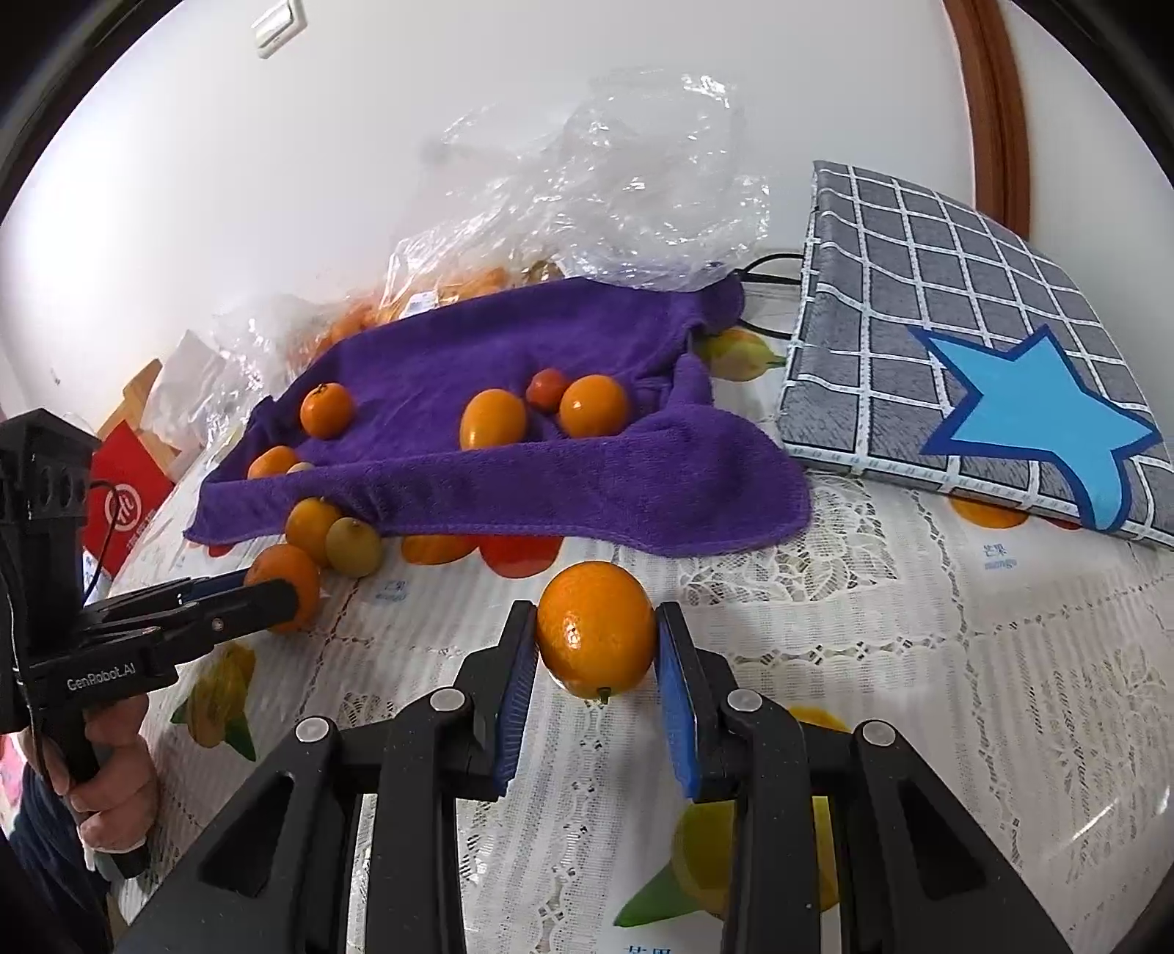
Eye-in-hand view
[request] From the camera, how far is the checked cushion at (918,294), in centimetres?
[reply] Approx. 20.5 cm
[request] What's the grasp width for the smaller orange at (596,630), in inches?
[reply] Approx. 1.2 in
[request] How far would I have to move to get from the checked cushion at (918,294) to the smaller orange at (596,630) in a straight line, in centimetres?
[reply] Approx. 27.3 cm
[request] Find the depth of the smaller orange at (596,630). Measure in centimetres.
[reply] Approx. 10.4 cm
